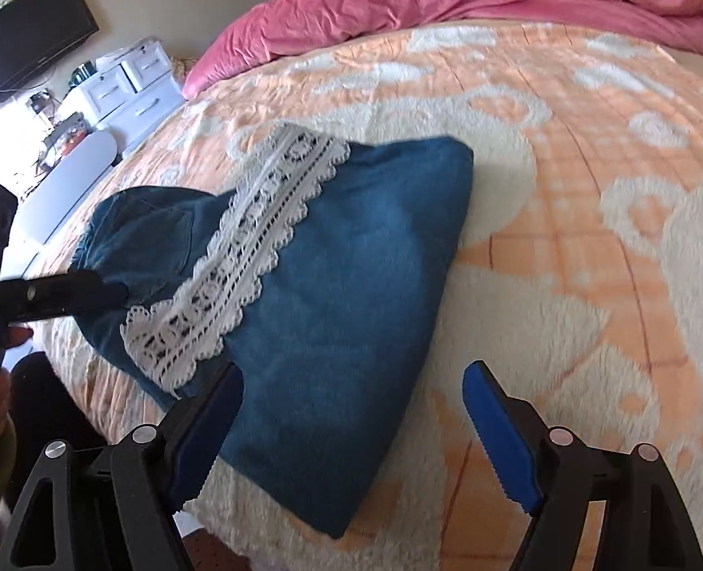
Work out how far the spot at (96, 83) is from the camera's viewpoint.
The depth is 99.3 cm.
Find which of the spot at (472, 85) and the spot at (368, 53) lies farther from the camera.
The spot at (368, 53) is more distant.
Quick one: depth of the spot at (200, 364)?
16.2 cm from the camera.
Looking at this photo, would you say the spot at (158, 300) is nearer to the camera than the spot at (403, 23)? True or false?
true
